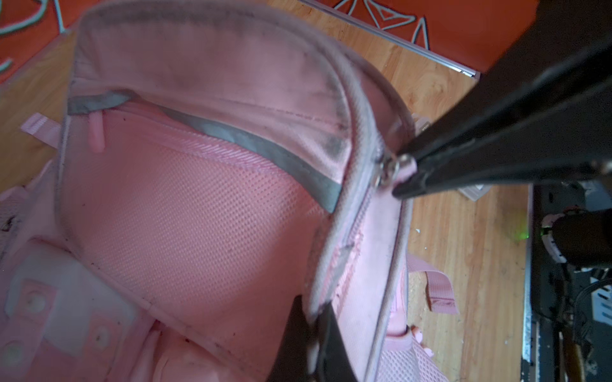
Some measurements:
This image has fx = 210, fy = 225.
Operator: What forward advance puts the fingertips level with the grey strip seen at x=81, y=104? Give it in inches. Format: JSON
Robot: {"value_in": 3.3}
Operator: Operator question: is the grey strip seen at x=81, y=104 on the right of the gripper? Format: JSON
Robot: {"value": false}
